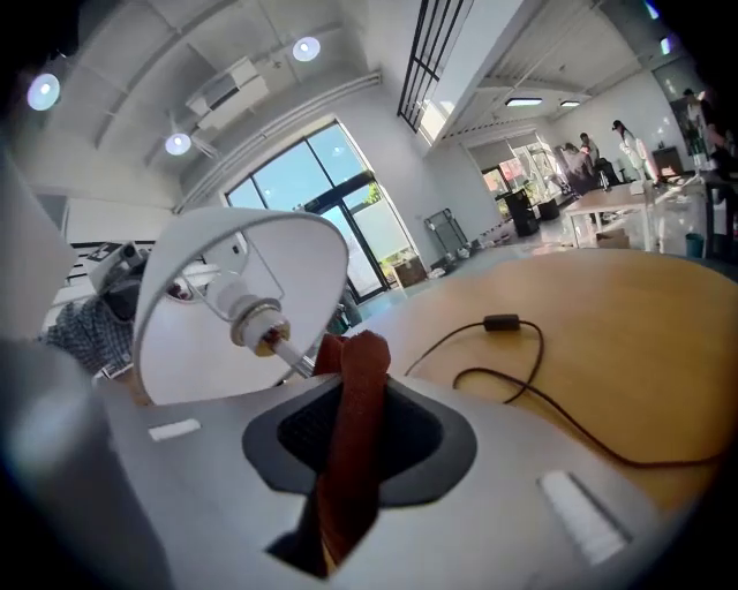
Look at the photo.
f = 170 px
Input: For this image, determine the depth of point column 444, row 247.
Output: 3.33 m
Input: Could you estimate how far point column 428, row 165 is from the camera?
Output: 3.10 m
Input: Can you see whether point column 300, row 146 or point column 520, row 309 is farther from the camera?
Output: Point column 300, row 146
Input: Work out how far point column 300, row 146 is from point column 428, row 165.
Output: 3.00 m
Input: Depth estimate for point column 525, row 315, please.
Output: 0.23 m
